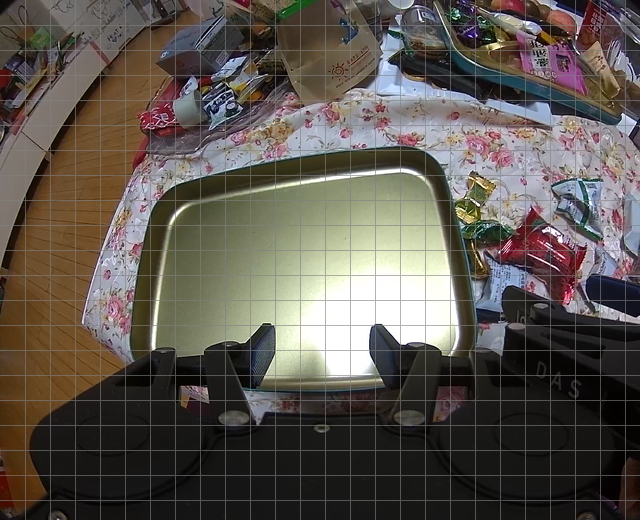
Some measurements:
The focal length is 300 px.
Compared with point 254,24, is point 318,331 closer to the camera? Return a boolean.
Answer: true
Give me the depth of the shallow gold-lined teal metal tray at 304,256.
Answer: Maybe 27.5 centimeters.
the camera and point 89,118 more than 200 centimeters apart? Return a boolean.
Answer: false
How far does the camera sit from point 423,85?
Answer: Close to 32.0 centimeters.
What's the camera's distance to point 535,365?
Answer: Around 7.6 centimeters.
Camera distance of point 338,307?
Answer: The camera is 25.4 centimeters from point 338,307.
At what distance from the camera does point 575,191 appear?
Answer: I'd estimate 21.5 centimeters.
